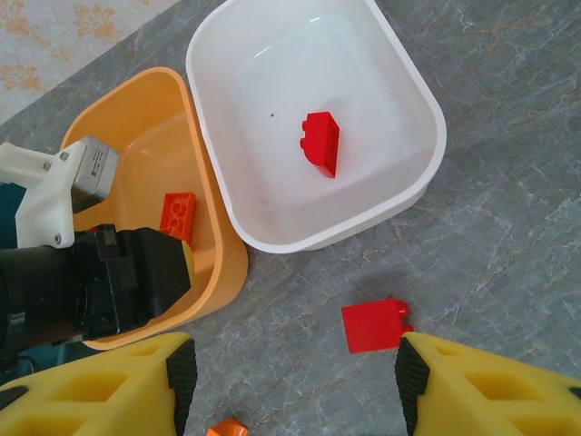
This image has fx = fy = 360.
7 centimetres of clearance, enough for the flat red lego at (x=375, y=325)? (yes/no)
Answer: Yes.
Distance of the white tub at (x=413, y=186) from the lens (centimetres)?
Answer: About 22.0 centimetres.
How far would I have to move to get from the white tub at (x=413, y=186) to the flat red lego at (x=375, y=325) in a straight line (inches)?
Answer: About 3.8 inches.
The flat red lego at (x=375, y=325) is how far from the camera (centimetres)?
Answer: About 23.9 centimetres.
